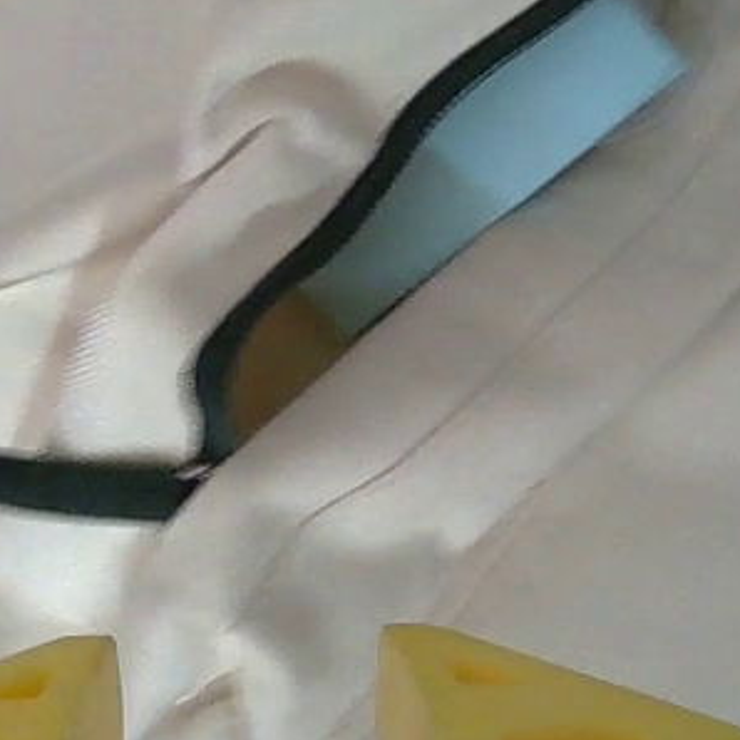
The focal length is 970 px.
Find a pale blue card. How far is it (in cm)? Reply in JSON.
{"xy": [542, 110], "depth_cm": 16.5}
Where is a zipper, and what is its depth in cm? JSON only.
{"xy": [33, 482], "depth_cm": 16.3}
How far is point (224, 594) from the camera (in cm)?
15.9
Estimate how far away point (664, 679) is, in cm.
17.4
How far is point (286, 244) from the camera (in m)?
0.15
